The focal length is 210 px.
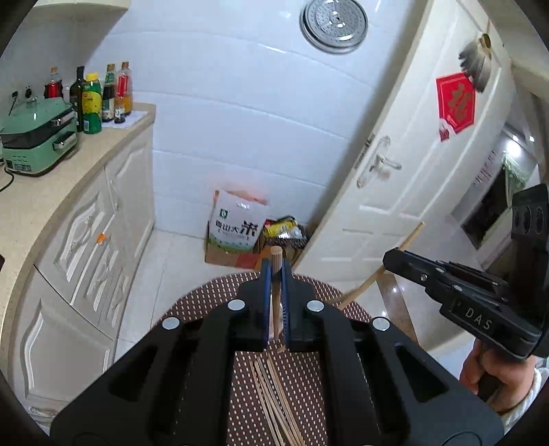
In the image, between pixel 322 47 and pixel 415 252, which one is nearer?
pixel 322 47

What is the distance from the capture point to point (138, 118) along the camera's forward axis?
691 mm

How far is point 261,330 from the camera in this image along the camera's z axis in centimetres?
6.9

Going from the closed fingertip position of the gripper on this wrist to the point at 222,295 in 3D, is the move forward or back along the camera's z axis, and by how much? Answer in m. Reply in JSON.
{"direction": "forward", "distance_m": 0.275}

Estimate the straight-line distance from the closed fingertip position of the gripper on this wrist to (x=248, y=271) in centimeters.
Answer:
117.8

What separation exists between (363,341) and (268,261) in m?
0.066

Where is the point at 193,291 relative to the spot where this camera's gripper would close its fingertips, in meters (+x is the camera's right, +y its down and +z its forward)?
(-0.168, 0.128, 0.259)

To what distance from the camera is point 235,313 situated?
7.3 centimetres

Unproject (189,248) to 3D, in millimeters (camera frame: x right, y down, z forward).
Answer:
(-543, 229, 1246)

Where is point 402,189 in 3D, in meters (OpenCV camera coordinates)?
(0.627, -0.108, 0.907)

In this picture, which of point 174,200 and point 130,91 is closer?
point 130,91

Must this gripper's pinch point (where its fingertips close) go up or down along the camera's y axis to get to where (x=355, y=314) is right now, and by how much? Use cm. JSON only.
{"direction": "down", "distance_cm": 22.1}

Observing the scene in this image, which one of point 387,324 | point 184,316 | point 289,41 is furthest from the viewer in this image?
point 289,41

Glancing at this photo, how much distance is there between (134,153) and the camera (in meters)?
0.704

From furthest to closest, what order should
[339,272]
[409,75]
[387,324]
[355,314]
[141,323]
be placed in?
[339,272], [141,323], [409,75], [355,314], [387,324]

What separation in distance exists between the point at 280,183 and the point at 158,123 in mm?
686

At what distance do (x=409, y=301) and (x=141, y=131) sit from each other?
215.1cm

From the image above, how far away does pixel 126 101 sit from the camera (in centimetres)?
63.9

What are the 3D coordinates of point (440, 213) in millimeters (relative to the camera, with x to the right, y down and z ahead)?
(1118, 9, 1116)

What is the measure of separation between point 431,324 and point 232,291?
1820mm

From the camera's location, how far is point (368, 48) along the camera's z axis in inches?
25.04

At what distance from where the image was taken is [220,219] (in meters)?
1.010

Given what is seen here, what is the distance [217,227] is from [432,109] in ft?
3.778

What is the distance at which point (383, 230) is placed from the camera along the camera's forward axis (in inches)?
43.62

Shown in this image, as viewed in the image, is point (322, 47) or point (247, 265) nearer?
point (322, 47)

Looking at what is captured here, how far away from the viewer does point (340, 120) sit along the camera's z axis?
87.7cm

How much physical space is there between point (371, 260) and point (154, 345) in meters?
1.488
